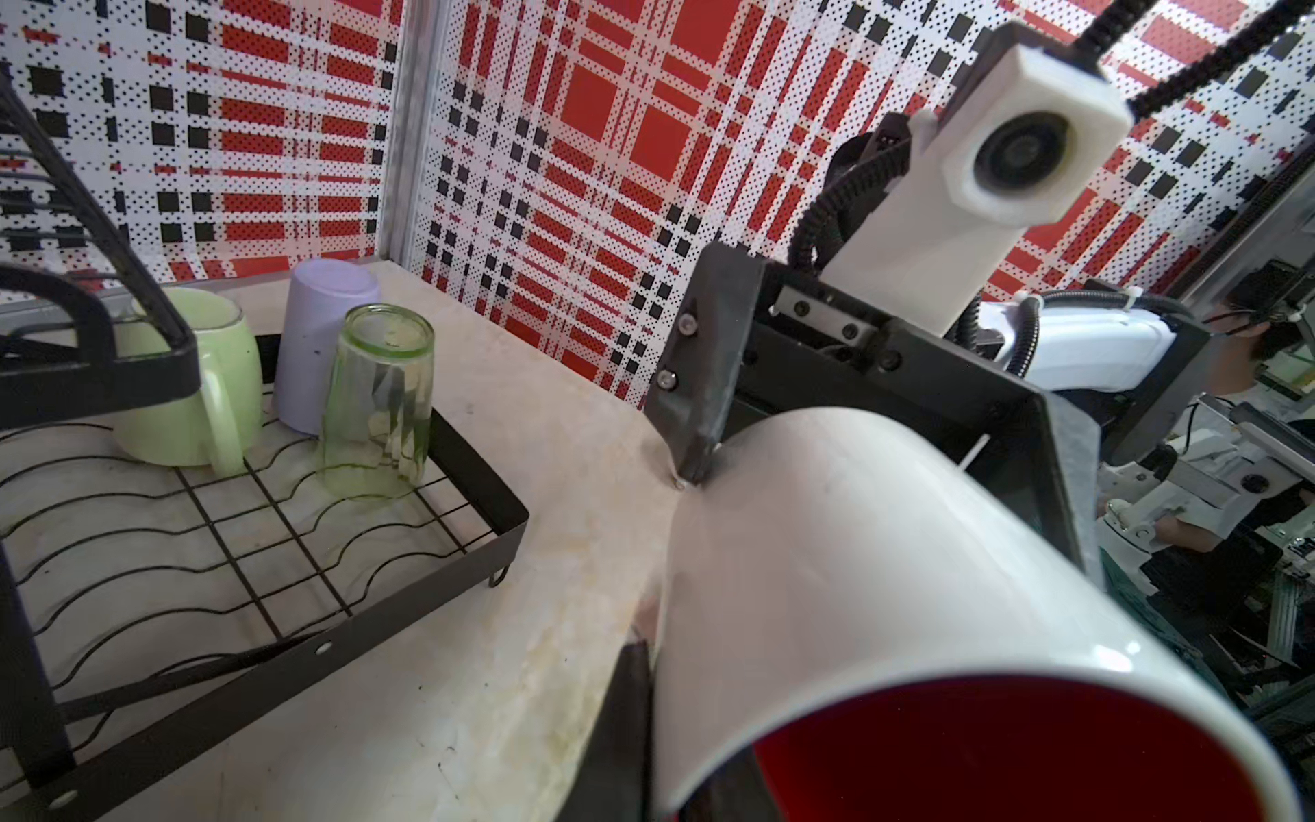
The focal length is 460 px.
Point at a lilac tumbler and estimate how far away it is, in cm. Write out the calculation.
Position in the image: (331, 286)
Opposite edges: (310, 434), (341, 260)
Size in the image = √((341 − 310)² + (434 − 260)²) = 177 px
True size ≈ 14.7 cm
Distance from the camera = focal length × true size / size in the image = 460 × 14.7 / 177 = 38.2 cm
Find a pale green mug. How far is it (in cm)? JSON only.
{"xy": [198, 429], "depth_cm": 32.9}
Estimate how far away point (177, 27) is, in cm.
44.6
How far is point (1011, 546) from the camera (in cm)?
7.5
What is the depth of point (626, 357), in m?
0.779
